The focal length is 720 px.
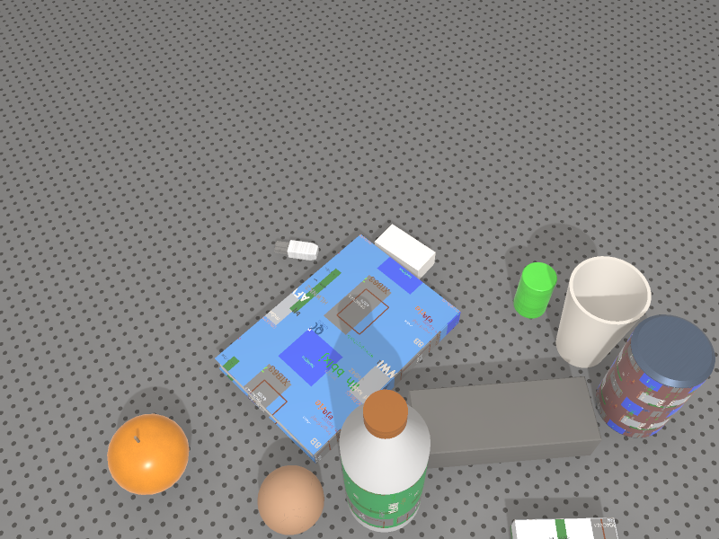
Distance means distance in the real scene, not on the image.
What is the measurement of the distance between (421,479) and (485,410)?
11.8 cm

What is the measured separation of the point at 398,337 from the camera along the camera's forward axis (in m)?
0.698

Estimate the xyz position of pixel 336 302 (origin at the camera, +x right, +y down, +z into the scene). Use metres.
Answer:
(-0.023, 0.033, 0.722)

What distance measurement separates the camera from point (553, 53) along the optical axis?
94.9 centimetres

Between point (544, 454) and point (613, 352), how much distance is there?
5.46 inches

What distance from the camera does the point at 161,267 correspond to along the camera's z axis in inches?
30.61

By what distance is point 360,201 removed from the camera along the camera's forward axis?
0.821m

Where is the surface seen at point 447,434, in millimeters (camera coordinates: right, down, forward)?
(76, 144, 624)

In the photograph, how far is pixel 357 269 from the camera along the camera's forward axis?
0.742 meters

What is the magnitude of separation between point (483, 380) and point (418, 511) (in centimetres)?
14.2

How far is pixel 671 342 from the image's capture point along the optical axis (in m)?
0.580

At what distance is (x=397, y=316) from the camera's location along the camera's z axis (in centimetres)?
71.1

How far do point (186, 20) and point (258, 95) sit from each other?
189 mm

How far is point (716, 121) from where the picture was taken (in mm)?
876

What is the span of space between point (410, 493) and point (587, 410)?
192mm

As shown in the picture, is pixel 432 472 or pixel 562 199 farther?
pixel 562 199

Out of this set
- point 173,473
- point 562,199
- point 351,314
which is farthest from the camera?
point 562,199

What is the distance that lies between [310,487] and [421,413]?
11.7 cm

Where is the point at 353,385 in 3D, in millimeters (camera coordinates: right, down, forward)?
(-5, 109, 672)

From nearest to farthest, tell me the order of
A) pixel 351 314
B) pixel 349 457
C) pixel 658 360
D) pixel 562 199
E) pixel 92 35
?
pixel 349 457 → pixel 658 360 → pixel 351 314 → pixel 562 199 → pixel 92 35

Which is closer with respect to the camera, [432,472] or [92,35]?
[432,472]

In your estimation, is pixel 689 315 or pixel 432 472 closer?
pixel 432 472

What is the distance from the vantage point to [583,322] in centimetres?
62.5
